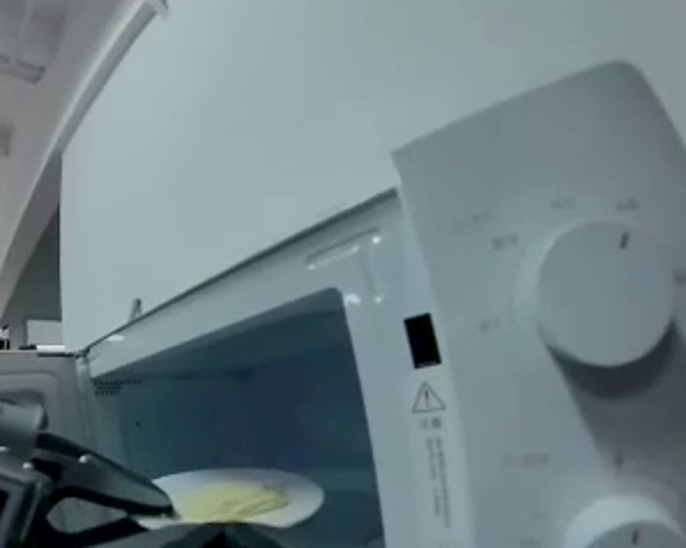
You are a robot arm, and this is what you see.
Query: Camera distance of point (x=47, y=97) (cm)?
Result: About 187.5 centimetres from the camera.
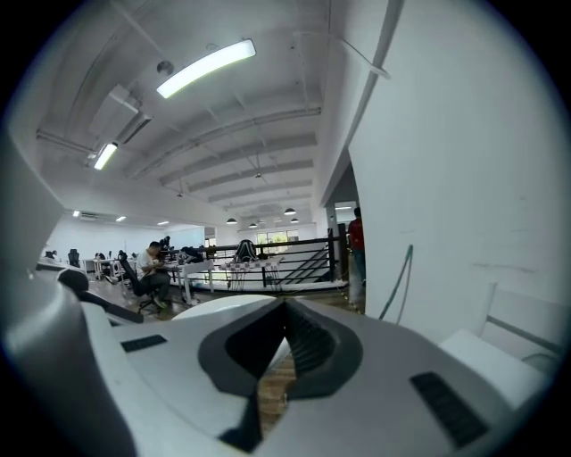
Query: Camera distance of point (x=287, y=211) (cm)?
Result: About 472.9 centimetres from the camera.
